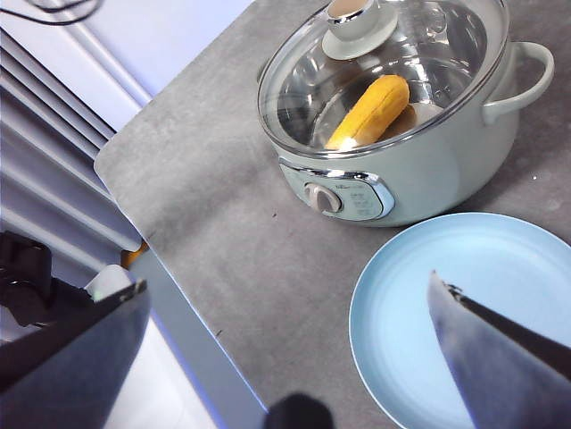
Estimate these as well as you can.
How far are you from the lid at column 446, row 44? Measure from the fingertips.
=> Measured at the fingertips, my distance to the lid is 40.2 centimetres.
How far off is the yellow corn from whoever took this picture?
=> The yellow corn is at a depth of 42.1 centimetres.
What's the planar correction from the current tool axis to the yellow corn?
=> Lining up the fingers on the yellow corn means moving them 8.2 centimetres right and 1.8 centimetres up.
Estimate the straight-line distance from the gripper tips to the steamer.
=> The steamer sits 24.7 centimetres from the gripper's fingertips.
